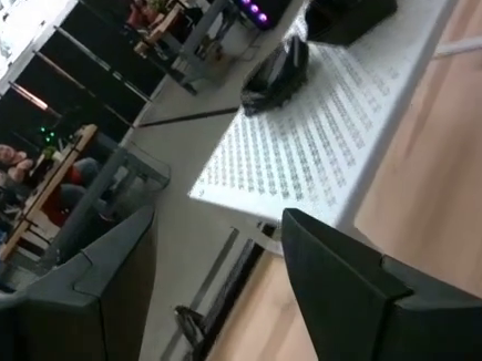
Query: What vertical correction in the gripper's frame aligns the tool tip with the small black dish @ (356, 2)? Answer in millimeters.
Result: up by 85
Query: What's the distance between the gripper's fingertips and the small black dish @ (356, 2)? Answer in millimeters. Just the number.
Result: 322
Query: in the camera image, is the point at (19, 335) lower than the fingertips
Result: yes
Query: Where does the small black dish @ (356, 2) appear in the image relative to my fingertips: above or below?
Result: above
